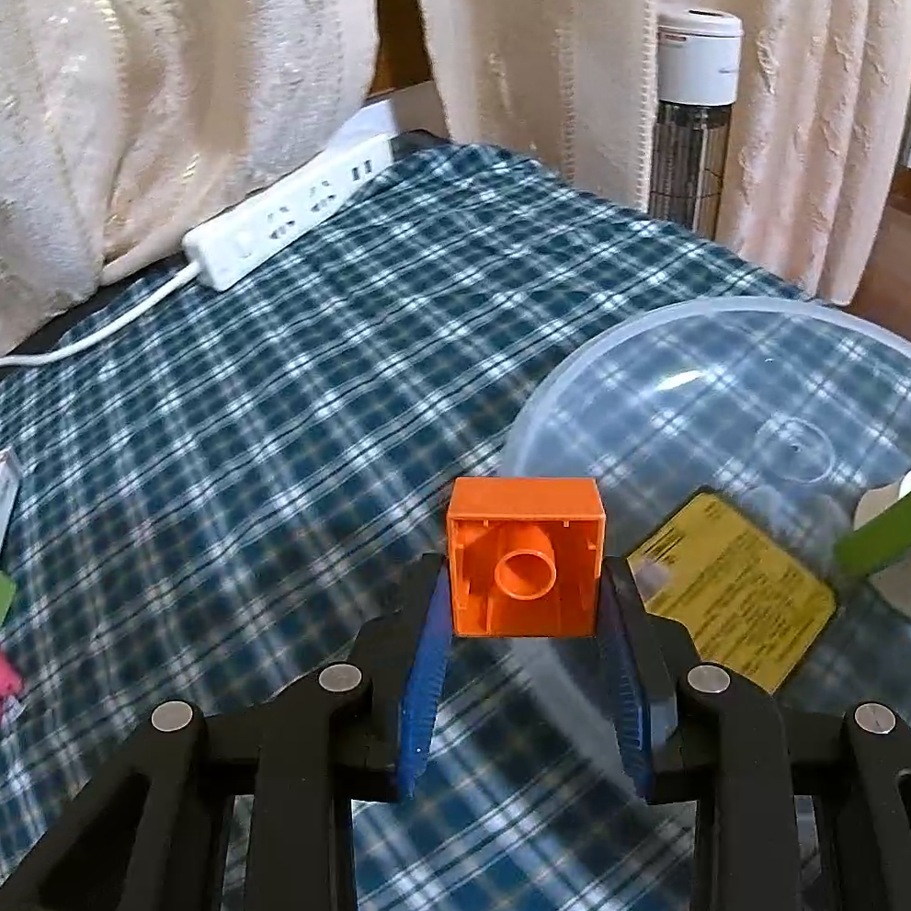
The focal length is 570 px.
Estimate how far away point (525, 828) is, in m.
0.141
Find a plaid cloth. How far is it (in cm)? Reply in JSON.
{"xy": [234, 478], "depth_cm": 24.0}
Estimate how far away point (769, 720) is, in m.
0.066
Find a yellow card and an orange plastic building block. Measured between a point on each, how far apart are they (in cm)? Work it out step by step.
Yellow card: pixel (710, 569), depth ≈ 15.8 cm
Orange plastic building block: pixel (526, 540), depth ≈ 10.9 cm
Gap across the image ≈ 5.9 cm
Depth gap = 15.8 - 10.9 = 4.9 cm
Distance = √(gap across the image² + depth gap²) = √(5.9² + 4.9²) = 7.7 cm
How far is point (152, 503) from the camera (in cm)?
23.4
